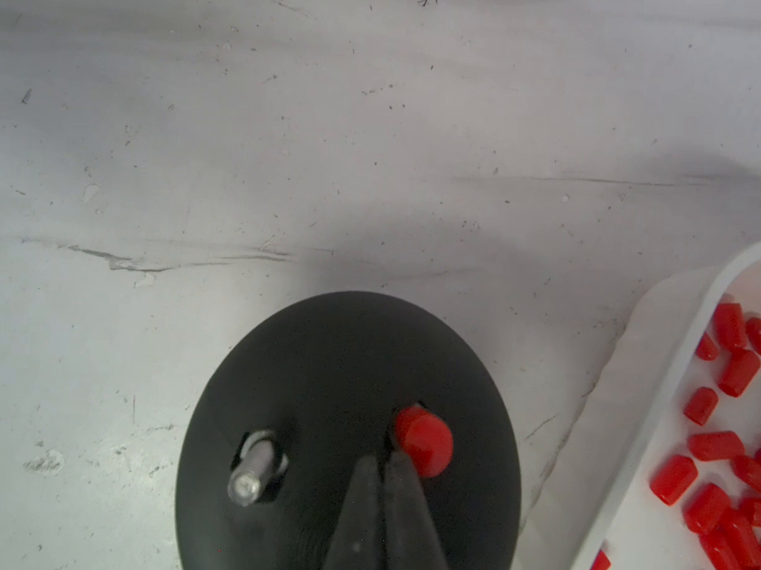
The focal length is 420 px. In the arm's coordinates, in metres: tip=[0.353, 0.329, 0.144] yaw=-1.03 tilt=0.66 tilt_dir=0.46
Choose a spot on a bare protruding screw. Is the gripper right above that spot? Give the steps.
Bare protruding screw: pixel (255, 467)
Going straight down, the gripper lands at: (367, 395)
Error right in the image ~ -0.029 m
Error up in the image ~ 0.001 m
Image right, in the arm's axes = (cos(yaw), sin(yaw)) = (cos(-1.03), sin(-1.03)) = (0.515, -0.857)
Image up, in the arm's axes = (-sin(yaw), cos(yaw)) = (0.857, 0.515)
Move = error right * image right + error up * image up = -0.029 * (0.515, -0.857) + 0.001 * (0.857, 0.515) = (-0.014, 0.025) m
New position = tip + move = (0.353, 0.329) + (-0.014, 0.025) = (0.339, 0.354) m
Distance to move = sqrt((-0.014)**2 + 0.025**2) = 0.029 m
Lined up (within 0.02 m)? 0.029 >= 0.02, so no
